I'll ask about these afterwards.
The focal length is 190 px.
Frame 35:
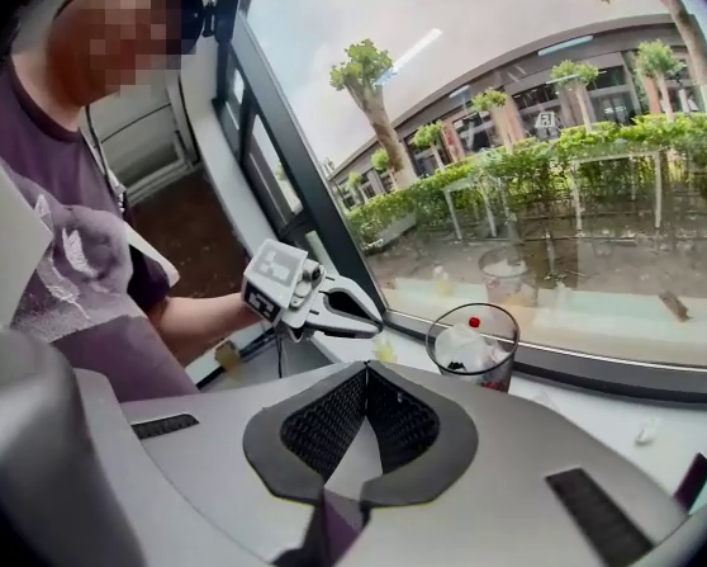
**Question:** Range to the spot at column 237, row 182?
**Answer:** 1.33 m

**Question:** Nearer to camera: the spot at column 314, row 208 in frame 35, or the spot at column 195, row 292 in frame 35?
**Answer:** the spot at column 314, row 208 in frame 35

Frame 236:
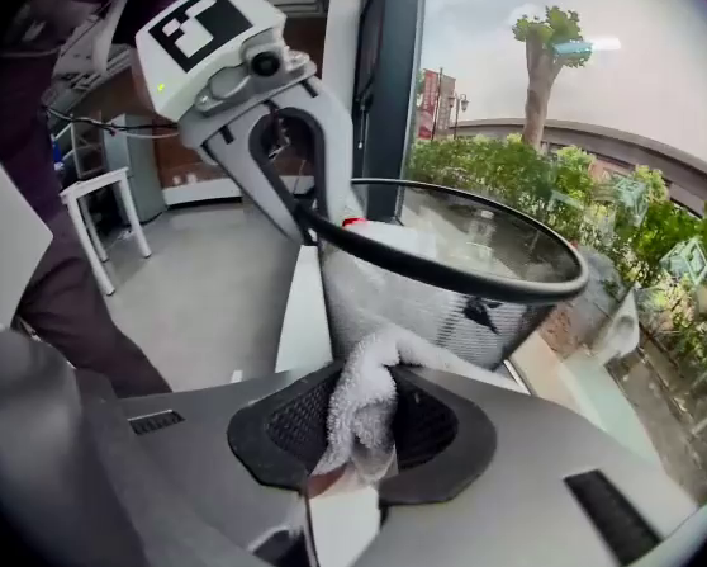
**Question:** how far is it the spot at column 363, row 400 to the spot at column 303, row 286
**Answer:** 0.39 m

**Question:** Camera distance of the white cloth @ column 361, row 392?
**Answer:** 0.08 m

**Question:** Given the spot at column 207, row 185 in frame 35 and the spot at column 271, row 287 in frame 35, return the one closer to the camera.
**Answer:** the spot at column 271, row 287 in frame 35

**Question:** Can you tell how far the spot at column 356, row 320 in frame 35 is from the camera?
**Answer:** 0.25 m

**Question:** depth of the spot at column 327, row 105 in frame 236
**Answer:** 0.10 m

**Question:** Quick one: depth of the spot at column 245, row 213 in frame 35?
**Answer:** 1.39 m

